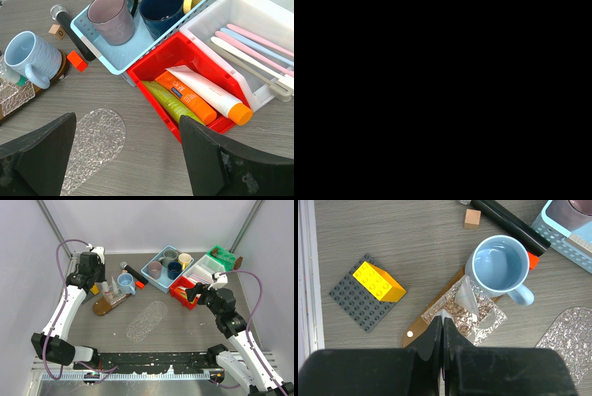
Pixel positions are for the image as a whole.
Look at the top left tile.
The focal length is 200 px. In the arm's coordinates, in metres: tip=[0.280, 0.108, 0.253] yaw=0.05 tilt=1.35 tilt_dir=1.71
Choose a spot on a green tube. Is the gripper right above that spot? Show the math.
Green tube: at (166, 102)
Going straight down, the gripper lands at: (175, 161)
Gap right in the picture ≈ 0.001 m
Gap up in the picture ≈ 0.088 m
Picture right, in the arm's axes = (cos(yaw), sin(yaw)) = (cos(0.05), sin(0.05)) = (0.999, 0.050)
Picture up, in the arm's axes = (-sin(yaw), cos(yaw)) = (-0.050, 0.999)
Move = gap right · picture right + gap up · picture up = 0.001 · (0.999, 0.050) + 0.088 · (-0.050, 0.999) = (-0.003, 0.088) m
New position = tip + move = (0.280, 0.108) + (-0.003, 0.088) = (0.277, 0.196) m
Distance to move = √((-0.003)² + 0.088²) = 0.088 m
Lined up (within 0.02 m)? 0.088 ≥ 0.02, so no
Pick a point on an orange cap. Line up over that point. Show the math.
Orange cap: at (240, 114)
Going straight down, the gripper lands at: (175, 161)
Gap right in the picture ≈ 0.104 m
Gap up in the picture ≈ 0.047 m
Picture right, in the arm's axes = (cos(yaw), sin(yaw)) = (cos(0.05), sin(0.05)) = (0.999, 0.050)
Picture up, in the arm's axes = (-sin(yaw), cos(yaw)) = (-0.050, 0.999)
Move = gap right · picture right + gap up · picture up = 0.104 · (0.999, 0.050) + 0.047 · (-0.050, 0.999) = (0.102, 0.052) m
New position = tip + move = (0.280, 0.108) + (0.102, 0.052) = (0.382, 0.160) m
Distance to move = √(0.102² + 0.052²) = 0.114 m
Already lined up (within 0.02 m)? 0.114 ≥ 0.02, so no
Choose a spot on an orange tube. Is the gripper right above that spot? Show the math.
Orange tube: at (185, 97)
Going straight down, the gripper lands at: (175, 161)
Gap right in the picture ≈ 0.032 m
Gap up in the picture ≈ 0.098 m
Picture right, in the arm's axes = (cos(yaw), sin(yaw)) = (cos(0.05), sin(0.05)) = (0.999, 0.050)
Picture up, in the arm's axes = (-sin(yaw), cos(yaw)) = (-0.050, 0.999)
Move = gap right · picture right + gap up · picture up = 0.032 · (0.999, 0.050) + 0.098 · (-0.050, 0.999) = (0.027, 0.100) m
New position = tip + move = (0.280, 0.108) + (0.027, 0.100) = (0.307, 0.208) m
Distance to move = √(0.027² + 0.100²) = 0.104 m
Lined up (within 0.02 m)? 0.104 ≥ 0.02, so no
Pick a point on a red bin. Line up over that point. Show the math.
Red bin: at (150, 65)
Going straight down, the gripper lands at: (175, 161)
Gap right in the picture ≈ -0.023 m
Gap up in the picture ≈ 0.166 m
Picture right, in the arm's axes = (cos(yaw), sin(yaw)) = (cos(0.05), sin(0.05)) = (0.999, 0.050)
Picture up, in the arm's axes = (-sin(yaw), cos(yaw)) = (-0.050, 0.999)
Move = gap right · picture right + gap up · picture up = -0.023 · (0.999, 0.050) + 0.166 · (-0.050, 0.999) = (-0.031, 0.165) m
New position = tip + move = (0.280, 0.108) + (-0.031, 0.165) = (0.249, 0.273) m
Distance to move = √((-0.031)² + 0.165²) = 0.168 m
Already lined up (within 0.02 m)? 0.168 ≥ 0.02, so no
